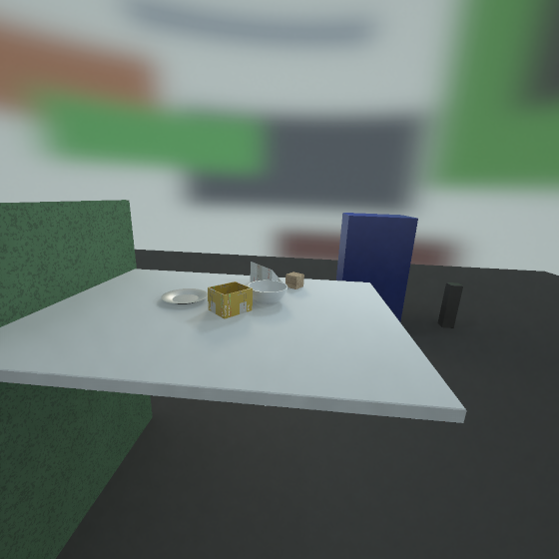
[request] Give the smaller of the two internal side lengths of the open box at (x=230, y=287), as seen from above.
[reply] 80 mm
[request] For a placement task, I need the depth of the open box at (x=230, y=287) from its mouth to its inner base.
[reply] 68 mm
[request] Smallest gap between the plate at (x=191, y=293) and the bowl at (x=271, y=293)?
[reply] 134 mm
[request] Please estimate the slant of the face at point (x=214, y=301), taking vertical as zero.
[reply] 0°
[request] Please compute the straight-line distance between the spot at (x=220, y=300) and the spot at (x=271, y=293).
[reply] 159 mm
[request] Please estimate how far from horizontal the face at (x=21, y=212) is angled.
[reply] 90°
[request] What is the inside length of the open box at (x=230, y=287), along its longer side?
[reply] 93 mm
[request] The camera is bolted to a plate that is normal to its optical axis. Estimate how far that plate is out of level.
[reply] 74°
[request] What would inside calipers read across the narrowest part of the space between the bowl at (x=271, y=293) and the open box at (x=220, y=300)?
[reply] 24 mm
